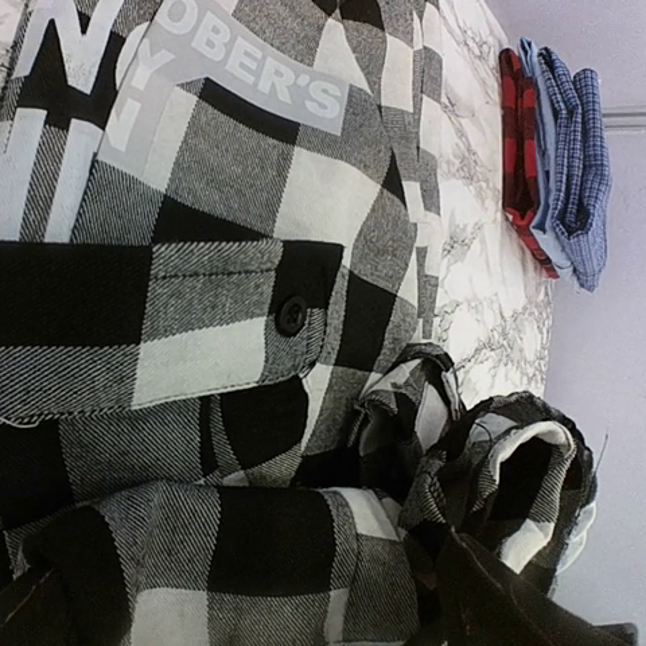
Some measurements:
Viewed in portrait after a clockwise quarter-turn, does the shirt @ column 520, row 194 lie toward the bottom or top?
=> bottom
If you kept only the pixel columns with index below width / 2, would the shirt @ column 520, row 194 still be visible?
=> no
